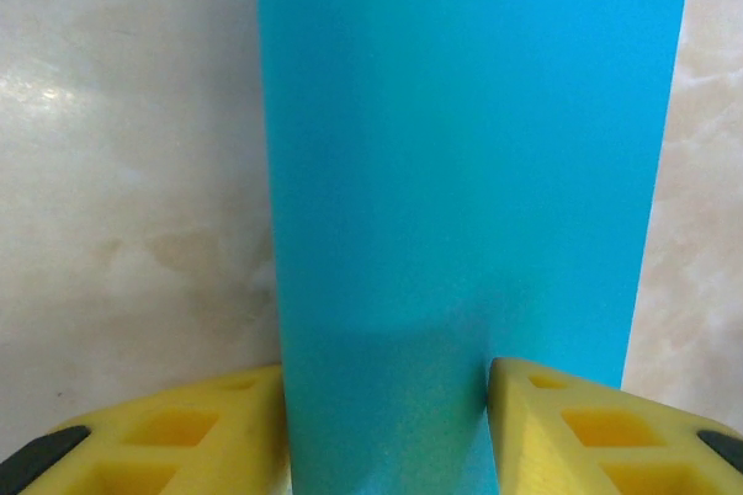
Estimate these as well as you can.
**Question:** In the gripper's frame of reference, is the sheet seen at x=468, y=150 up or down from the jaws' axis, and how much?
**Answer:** up by 44 mm

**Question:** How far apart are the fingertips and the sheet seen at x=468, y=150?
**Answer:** 47 mm

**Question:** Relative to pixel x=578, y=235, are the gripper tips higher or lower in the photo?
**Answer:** lower

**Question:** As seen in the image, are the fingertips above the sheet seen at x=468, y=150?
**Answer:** no

